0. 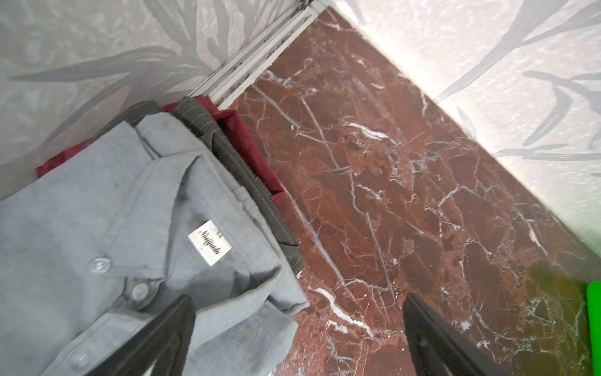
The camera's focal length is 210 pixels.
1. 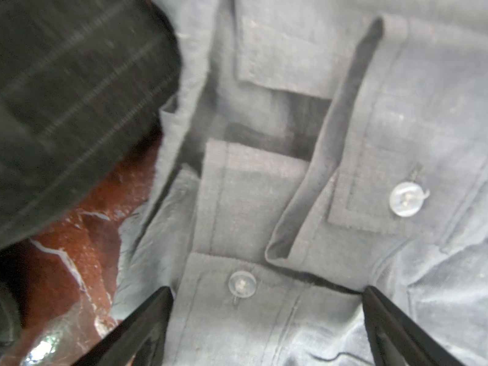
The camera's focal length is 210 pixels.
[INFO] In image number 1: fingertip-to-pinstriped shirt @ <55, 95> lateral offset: Left 2.5 inches.
